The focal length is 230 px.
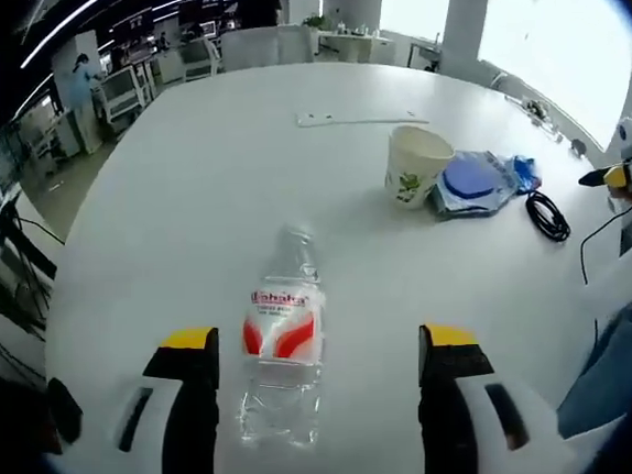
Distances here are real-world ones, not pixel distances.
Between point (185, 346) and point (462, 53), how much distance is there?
1.918m

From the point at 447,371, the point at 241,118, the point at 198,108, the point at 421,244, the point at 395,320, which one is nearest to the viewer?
the point at 447,371

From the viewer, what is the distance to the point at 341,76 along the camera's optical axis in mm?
608

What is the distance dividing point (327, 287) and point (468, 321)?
144 mm

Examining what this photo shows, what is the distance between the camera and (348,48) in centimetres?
275.2

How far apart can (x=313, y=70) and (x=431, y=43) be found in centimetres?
297.1

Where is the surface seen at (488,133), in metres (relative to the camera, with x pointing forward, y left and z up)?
(0.438, -0.453, 0.266)

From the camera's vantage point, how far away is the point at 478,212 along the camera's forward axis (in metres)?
0.262

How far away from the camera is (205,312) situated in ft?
0.605

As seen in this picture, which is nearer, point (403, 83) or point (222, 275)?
point (222, 275)

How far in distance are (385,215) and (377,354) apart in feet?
0.501

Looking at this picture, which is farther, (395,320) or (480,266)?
(480,266)

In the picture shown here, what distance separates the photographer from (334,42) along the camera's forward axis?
305.2cm

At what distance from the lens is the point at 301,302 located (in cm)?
13.8

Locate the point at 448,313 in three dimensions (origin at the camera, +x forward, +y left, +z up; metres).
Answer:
(0.184, -0.124, -0.074)

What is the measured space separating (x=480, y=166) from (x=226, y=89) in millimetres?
671

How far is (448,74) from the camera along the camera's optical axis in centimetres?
103.5

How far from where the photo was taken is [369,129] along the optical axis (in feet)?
1.245

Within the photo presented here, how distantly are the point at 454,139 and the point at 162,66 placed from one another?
5.340m

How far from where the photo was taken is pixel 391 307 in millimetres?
192

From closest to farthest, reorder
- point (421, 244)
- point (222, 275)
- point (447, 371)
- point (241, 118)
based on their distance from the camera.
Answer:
point (447, 371)
point (222, 275)
point (421, 244)
point (241, 118)

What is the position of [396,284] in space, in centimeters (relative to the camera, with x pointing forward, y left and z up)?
(20.5, -7.5, -4.5)
